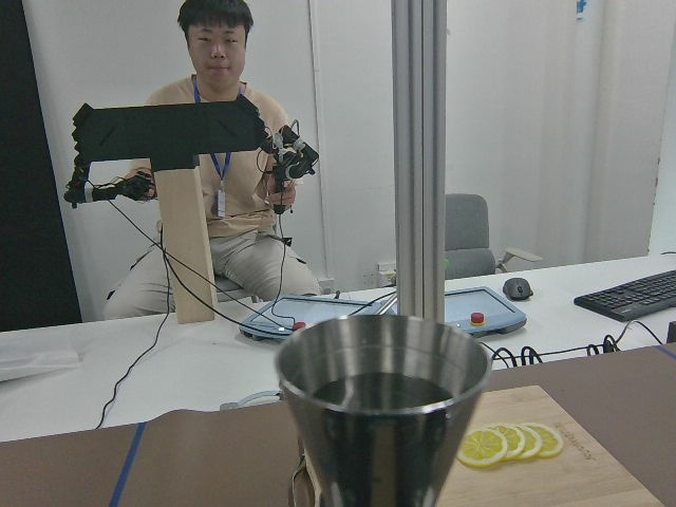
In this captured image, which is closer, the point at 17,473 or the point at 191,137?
the point at 17,473

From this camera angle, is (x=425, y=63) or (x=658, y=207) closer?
(x=425, y=63)

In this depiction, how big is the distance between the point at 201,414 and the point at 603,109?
240.9 centimetres

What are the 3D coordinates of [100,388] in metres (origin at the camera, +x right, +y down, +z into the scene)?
(-0.476, 0.264, 0.982)

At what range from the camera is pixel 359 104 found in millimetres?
2503

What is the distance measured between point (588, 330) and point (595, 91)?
1.751 metres

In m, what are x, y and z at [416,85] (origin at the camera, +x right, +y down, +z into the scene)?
(0.096, -0.211, 0.604)

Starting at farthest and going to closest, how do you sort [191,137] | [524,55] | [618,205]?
[524,55] > [618,205] > [191,137]

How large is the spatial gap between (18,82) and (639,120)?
8.916 feet

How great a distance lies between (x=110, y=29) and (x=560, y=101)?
223.6 centimetres

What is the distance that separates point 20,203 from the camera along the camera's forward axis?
2.193 m

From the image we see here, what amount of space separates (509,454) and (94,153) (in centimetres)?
107.1

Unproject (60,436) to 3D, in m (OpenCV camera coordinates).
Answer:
(-0.372, 0.242, 0.656)

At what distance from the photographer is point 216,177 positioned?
1.658 metres

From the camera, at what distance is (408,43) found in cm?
59.2

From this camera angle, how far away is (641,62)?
213.9cm

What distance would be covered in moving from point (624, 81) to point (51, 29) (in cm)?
257.2

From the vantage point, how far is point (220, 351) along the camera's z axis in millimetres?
1111

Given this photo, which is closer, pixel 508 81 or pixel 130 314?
pixel 130 314

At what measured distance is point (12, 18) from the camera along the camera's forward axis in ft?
6.646

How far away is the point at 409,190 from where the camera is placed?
25.05 inches

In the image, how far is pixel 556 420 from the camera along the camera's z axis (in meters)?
0.596

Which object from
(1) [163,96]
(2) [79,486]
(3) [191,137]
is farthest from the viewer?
(1) [163,96]
